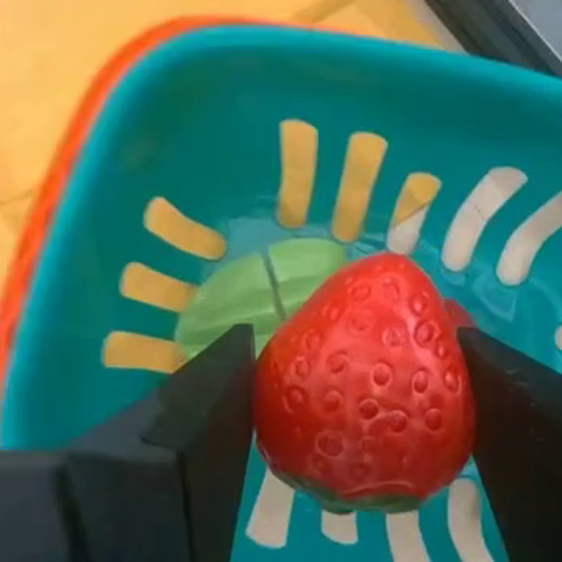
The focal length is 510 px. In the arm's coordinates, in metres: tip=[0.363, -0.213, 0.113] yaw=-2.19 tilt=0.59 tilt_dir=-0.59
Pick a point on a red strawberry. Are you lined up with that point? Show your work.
Red strawberry: at (366, 384)
Going straight down, the gripper lands at: (352, 367)
Offset right in the picture ≈ 0.002 m
Offset up in the picture ≈ -0.004 m
Picture right, in the arm's axes = (cos(yaw), sin(yaw)) = (cos(-2.19), sin(-2.19)) = (-0.580, -0.814)
Picture up, in the arm's axes = (-sin(yaw), cos(yaw)) = (0.814, -0.580)
Move = offset right * picture right + offset up * picture up = 0.002 * (-0.580, -0.814) + (-0.004) * (0.814, -0.580) = (-0.004, 0.001) m
Target = tip + move = (0.363, -0.213) + (-0.004, 0.001) = (0.359, -0.212) m
Length of the move = sqrt((-0.004)^2 + 0.001^2) = 0.004 m
Lined up (within 0.02 m)? 0.004 < 0.02, so yes
